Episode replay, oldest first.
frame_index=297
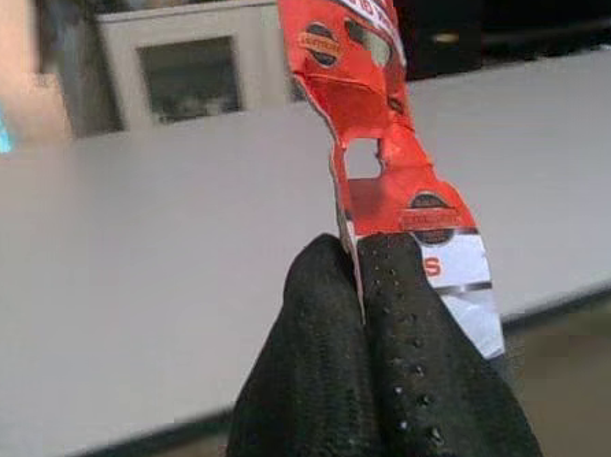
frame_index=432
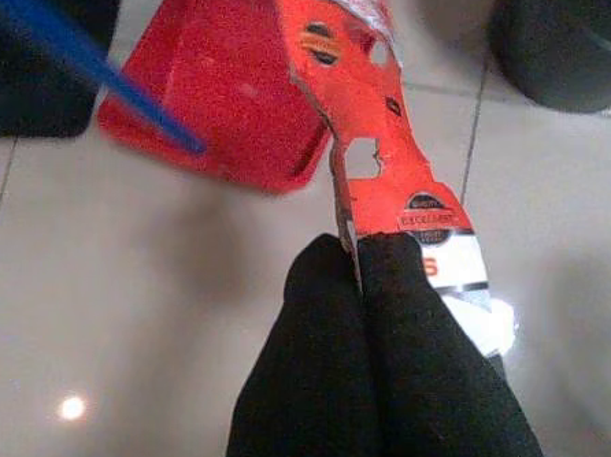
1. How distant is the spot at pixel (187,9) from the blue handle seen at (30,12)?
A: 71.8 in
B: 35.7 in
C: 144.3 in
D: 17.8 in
D
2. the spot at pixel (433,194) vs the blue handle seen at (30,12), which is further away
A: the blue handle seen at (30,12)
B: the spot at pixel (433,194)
A
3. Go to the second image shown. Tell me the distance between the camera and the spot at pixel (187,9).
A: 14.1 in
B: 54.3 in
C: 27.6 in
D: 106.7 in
C
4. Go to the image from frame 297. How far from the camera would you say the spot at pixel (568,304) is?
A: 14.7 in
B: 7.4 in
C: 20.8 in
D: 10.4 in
A
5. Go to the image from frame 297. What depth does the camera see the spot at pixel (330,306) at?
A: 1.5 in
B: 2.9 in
B
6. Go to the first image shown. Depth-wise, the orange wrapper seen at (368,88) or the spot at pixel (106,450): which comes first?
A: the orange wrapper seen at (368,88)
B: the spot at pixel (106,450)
A
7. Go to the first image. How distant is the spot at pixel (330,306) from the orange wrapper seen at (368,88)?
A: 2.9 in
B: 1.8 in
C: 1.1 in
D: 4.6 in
A
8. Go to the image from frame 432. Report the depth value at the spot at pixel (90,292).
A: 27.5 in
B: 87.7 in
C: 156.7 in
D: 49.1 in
A
